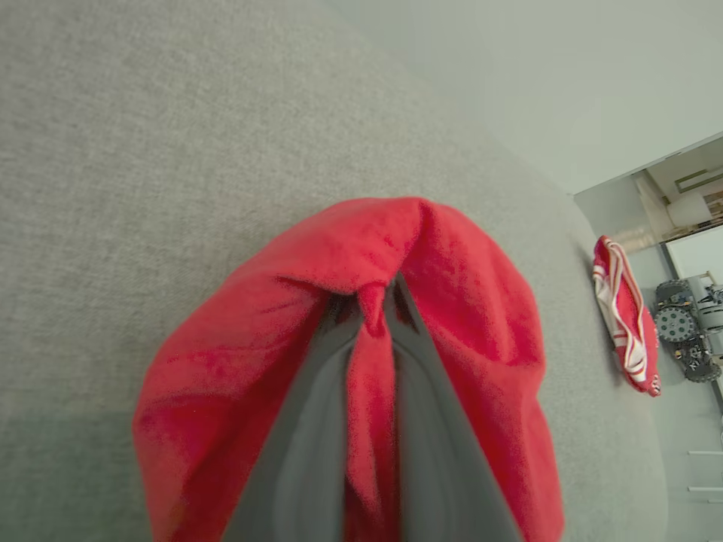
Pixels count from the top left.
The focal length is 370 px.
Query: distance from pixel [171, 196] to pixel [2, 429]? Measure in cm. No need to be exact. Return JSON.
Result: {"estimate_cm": 8}
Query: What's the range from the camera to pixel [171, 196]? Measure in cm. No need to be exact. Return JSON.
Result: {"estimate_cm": 13}
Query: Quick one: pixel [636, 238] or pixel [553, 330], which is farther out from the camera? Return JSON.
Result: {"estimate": "pixel [636, 238]"}
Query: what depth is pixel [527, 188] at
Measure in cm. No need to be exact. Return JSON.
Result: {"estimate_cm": 40}
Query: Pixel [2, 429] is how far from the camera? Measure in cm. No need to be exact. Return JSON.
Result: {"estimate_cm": 9}
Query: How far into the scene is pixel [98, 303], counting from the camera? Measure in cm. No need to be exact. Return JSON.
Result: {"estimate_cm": 11}
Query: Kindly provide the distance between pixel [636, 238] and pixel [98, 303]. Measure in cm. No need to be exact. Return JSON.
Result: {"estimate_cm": 338}
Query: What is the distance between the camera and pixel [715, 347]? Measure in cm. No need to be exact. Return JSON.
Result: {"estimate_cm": 220}
